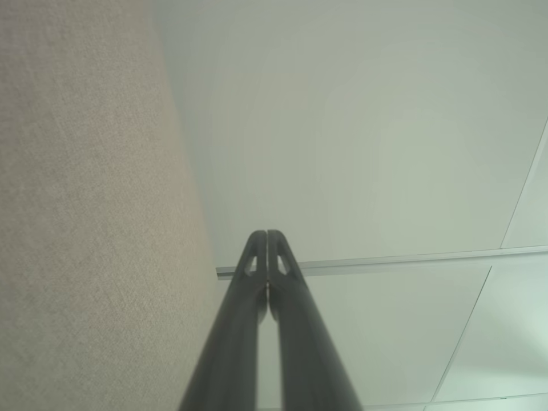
Q: What's the difference between how far the spot at (409, 337) is and how far the spot at (65, 264) is from the camera (cm)? Reply in plain English.
A: It's 87.5 centimetres deeper.
Q: What's the difference between how far the spot at (440, 296) is and how far the spot at (211, 181) is from the camera (cm)? Reply in plain English.
A: It's 16.9 centimetres deeper.
Q: What's the difference between how far the spot at (530, 104) is and how far the spot at (206, 266) is from the camera (cm)? Reply in plain English.
A: It's 20.8 centimetres deeper.
Q: Tell me the distance between the camera and the spot at (286, 190). Use cm. Reply in plain English.
A: 82.4 centimetres.
